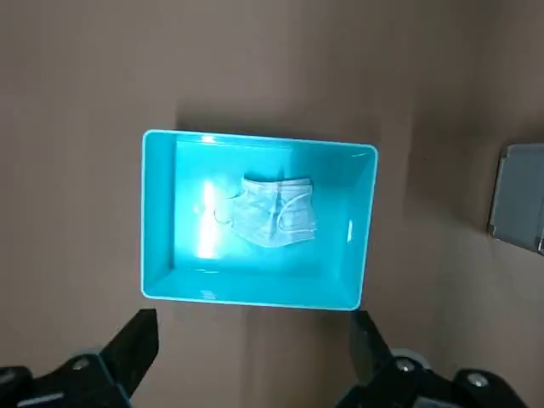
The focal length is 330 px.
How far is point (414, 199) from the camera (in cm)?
56.2
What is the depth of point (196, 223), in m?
0.563
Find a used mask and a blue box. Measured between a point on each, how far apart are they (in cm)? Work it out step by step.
Used mask: at (273, 212), depth ≈ 55.3 cm
Blue box: at (195, 259), depth ≈ 57.3 cm
Gap across the image ≈ 15.7 cm
Depth gap = 57.3 - 55.3 = 2.0 cm
Straight-line distance = √(gap across the image² + depth gap²) = √(15.7² + 2.0²) = 15.8 cm
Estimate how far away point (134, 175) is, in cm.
54.9
